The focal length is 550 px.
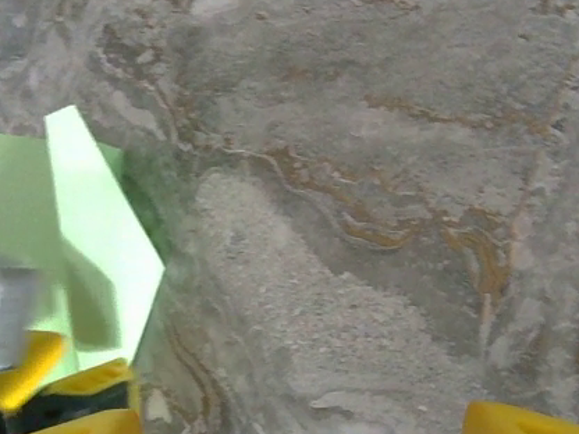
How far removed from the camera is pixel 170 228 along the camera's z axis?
0.30 metres

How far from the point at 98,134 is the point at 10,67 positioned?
0.18 meters

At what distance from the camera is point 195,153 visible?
0.29m

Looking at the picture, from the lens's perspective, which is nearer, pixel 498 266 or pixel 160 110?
pixel 498 266

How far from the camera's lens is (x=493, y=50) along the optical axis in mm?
187

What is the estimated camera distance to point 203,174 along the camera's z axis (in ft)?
0.94

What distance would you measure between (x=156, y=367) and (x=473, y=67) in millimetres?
222

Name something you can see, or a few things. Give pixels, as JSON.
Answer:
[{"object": "paper", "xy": [86, 227]}]

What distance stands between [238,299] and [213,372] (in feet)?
0.13

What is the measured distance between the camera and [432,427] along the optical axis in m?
0.19

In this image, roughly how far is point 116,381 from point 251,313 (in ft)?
0.22

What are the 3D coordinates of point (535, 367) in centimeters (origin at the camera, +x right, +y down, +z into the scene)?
(7.8, 4.8, 16.9)

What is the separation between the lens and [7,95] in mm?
470

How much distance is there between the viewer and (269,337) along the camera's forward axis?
245 mm

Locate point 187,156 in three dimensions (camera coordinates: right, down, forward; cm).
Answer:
(-5.5, -3.3, 29.6)

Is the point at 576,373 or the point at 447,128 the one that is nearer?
the point at 576,373

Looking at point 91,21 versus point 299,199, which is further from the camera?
point 91,21

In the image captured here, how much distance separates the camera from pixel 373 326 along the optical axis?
8.24 inches
